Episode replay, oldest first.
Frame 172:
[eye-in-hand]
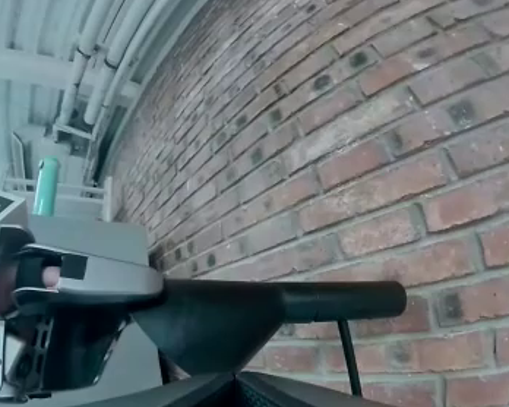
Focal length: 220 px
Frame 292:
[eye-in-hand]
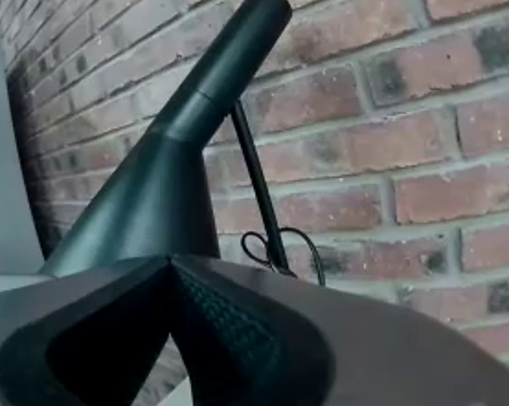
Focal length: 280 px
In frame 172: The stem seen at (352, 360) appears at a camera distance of 194 mm.
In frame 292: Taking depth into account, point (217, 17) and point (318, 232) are 265 mm apart.
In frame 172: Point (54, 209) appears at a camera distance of 525 mm.
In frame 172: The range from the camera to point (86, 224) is 528 mm.
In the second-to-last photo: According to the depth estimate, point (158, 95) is 1041 mm from the camera.
